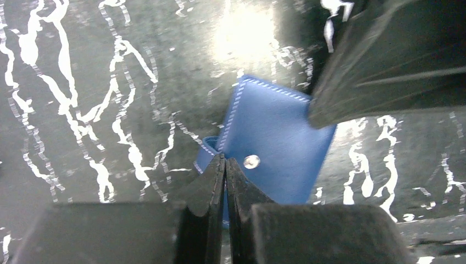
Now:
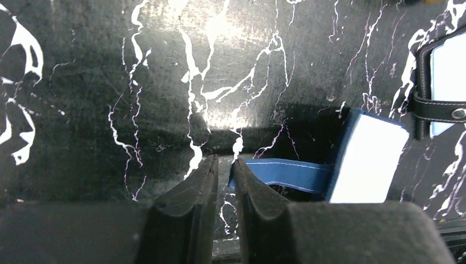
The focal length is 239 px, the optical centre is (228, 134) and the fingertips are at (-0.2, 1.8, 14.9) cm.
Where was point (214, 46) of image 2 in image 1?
[73, 76]
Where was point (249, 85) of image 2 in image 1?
[116, 96]
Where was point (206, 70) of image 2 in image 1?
[75, 97]
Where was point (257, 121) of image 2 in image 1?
[141, 126]
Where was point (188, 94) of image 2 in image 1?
[69, 122]
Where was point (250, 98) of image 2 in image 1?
[123, 107]
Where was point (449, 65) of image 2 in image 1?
out of view
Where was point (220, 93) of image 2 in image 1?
[96, 113]
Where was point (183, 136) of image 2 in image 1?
[80, 158]
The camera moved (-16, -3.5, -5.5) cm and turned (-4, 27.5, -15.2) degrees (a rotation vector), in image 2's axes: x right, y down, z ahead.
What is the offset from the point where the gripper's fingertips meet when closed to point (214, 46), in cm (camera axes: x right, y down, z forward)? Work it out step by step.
In image 1: (73, 76)
Lens distortion: small
With the camera's turn undone = (73, 76) rotated by (4, -27.5, 15.2) degrees = (-156, -77)
Parallax in x = -156 - 214 = -370 px
Pixels from centre = -156 - 228 = -384 px
Depth = (focal length * move right - pixels from centre * move ahead) / parallax = (239 * (-16) - (-384) * (-5.5)) / (-370) = (-3824 - 2112) / (-370) = -5936 / (-370) = 16.0 cm
Right of the camera = (x - centre x) * depth / focal length = (214 - 228) * 16.0 / 239 = -0.9 cm
Down from the camera = (y - centre y) * depth / focal length = (46 - 134) * 16.0 / 239 = -5.9 cm
Offset = (right, down, depth) - fingertips = (-0.9, -5.9, 16.0) - (-0.2, 1.8, 14.9) = (-0.7, -7.7, 1.1) cm
Between the fingers? no
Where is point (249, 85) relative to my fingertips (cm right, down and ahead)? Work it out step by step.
In image 1: (116, 96)
Lens distortion: small
With the camera's turn undone = (116, 96) rotated by (4, -27.5, 15.2) degrees = (-60, -6)
Parallax in x = -60 - 249 = -309 px
Pixels from centre = -60 - 228 = -288 px
Depth = (focal length * move right - pixels from centre * move ahead) / parallax = (239 * (-16) - (-288) * (-5.5)) / (-309) = (-3824 - 1584) / (-309) = -5408 / (-309) = 17.5 cm
Right of the camera = (x - centre x) * depth / focal length = (249 - 228) * 17.5 / 239 = 1.5 cm
Down from the camera = (y - centre y) * depth / focal length = (85 - 134) * 17.5 / 239 = -3.6 cm
Offset = (right, down, depth) - fingertips = (1.5, -3.6, 17.5) - (-0.2, 1.8, 14.9) = (1.7, -5.4, 2.6) cm
Between the fingers? no
